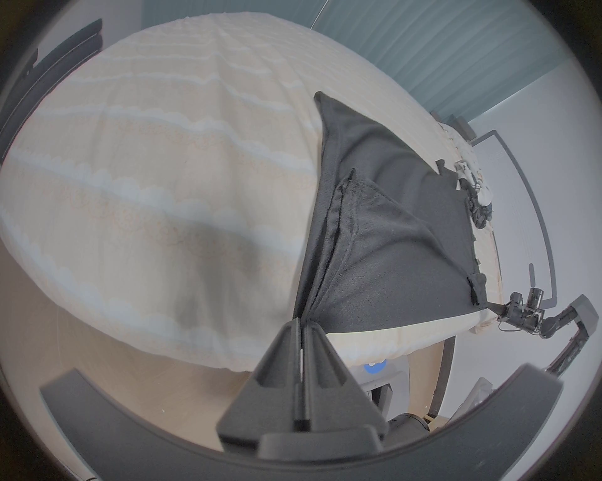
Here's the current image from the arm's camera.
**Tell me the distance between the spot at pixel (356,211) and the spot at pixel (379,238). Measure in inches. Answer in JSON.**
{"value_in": 1.4}

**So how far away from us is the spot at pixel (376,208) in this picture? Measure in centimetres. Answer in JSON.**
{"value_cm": 15.8}

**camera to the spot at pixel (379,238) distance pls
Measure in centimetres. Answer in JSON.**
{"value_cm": 15.0}

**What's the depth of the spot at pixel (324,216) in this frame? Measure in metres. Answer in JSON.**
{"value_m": 0.132}

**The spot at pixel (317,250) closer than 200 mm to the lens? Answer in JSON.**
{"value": true}

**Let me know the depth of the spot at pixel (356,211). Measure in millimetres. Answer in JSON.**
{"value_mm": 145}

